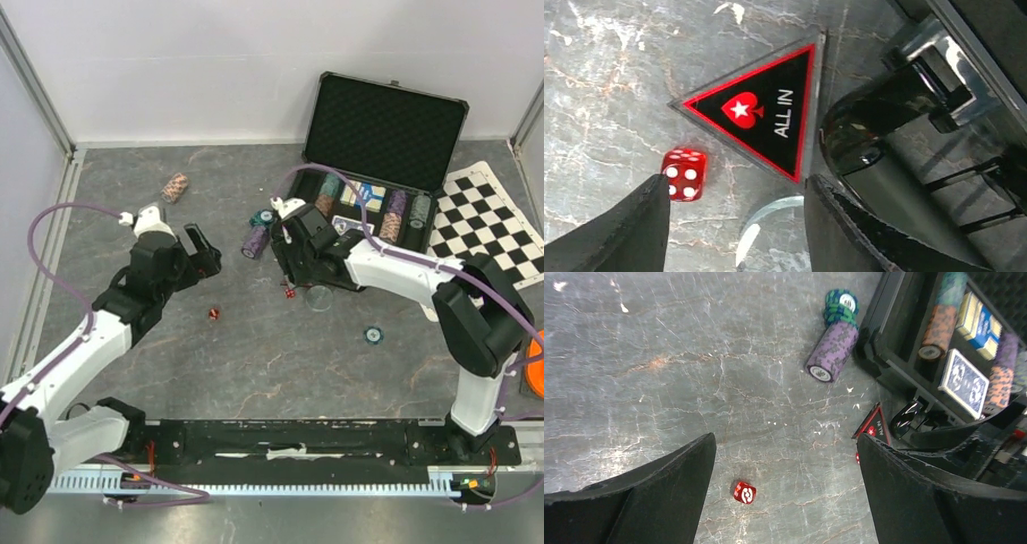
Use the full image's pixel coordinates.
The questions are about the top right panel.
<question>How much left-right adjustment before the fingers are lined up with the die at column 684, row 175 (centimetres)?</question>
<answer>2.3 centimetres to the left</answer>
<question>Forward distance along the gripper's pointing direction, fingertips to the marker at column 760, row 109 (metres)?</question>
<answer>roughly 0.042 metres</answer>
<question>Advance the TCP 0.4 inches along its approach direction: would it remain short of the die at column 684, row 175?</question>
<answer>yes</answer>
